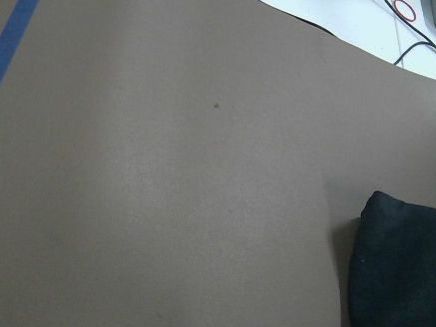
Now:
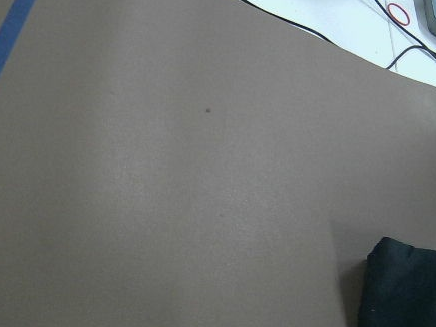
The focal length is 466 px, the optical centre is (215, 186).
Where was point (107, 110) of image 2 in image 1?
[115, 105]
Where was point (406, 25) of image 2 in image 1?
[412, 21]
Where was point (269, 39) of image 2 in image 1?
[276, 34]
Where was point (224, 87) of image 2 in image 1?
[231, 82]
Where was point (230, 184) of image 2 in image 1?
[238, 179]
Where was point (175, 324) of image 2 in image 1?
[185, 320]
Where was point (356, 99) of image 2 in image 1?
[364, 95]
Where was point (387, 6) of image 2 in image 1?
[393, 2]
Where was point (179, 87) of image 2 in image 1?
[187, 82]
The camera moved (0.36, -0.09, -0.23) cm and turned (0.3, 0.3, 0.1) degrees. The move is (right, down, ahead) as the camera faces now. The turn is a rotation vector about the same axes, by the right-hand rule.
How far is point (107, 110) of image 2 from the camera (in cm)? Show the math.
Same point in image 1: (115, 105)
Lens distortion: small
Corrected for the turn = (115, 105) rotated by (-0.3, -0.3, -0.1) degrees = (112, 108)
Disparity in x = 112 - 107 = 5 px, too small to triangulate
Estimated depth ≈ 25.9 cm
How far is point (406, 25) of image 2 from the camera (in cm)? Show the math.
Same point in image 1: (412, 21)
Lens distortion: small
Corrected for the turn = (412, 21) rotated by (-0.3, -0.3, -0.1) degrees = (408, 24)
Disparity in x = 408 - 406 = 2 px, too small to triangulate
Estimated depth ≈ 68.1 cm
